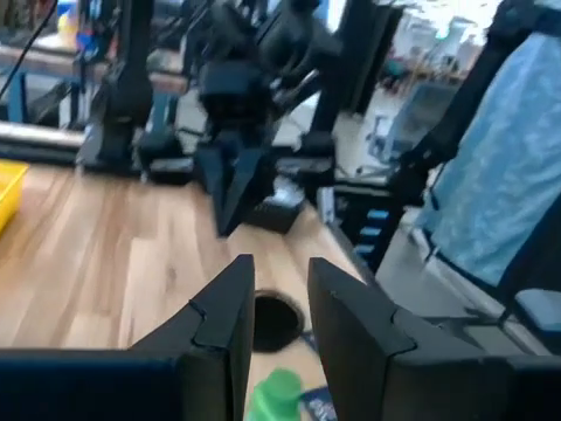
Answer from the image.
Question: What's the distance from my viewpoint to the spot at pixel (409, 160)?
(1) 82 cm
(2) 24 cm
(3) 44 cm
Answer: (1) 82 cm

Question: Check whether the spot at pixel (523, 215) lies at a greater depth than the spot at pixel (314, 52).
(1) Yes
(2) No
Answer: (1) Yes

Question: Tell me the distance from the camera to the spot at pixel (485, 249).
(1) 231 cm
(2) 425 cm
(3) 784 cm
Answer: (1) 231 cm

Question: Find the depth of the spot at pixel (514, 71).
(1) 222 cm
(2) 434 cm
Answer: (1) 222 cm

